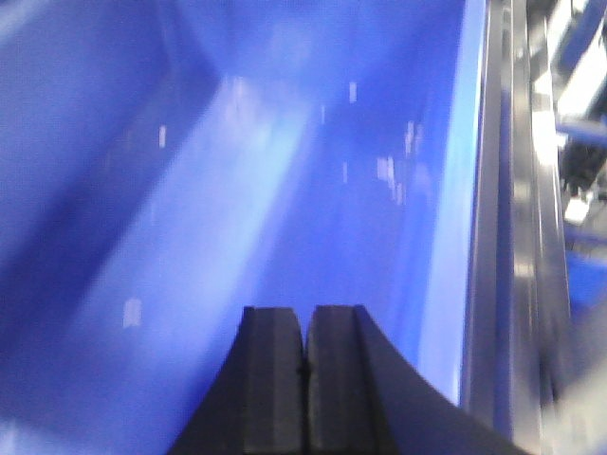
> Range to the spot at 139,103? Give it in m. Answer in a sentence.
Looking through the camera, the spot at 139,103 is about 0.538 m away.
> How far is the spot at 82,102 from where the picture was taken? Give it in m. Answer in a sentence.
Along the camera's viewing axis, the spot at 82,102 is 0.442 m out.
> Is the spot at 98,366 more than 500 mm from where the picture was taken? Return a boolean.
False
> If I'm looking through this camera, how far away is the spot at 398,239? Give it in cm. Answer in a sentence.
The spot at 398,239 appears at a camera distance of 45.2 cm.
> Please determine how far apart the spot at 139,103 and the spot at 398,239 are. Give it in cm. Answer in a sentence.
The spot at 398,239 lies at a distance from the spot at 139,103 of about 32.9 cm.
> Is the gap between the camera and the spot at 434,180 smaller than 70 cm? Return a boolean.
True
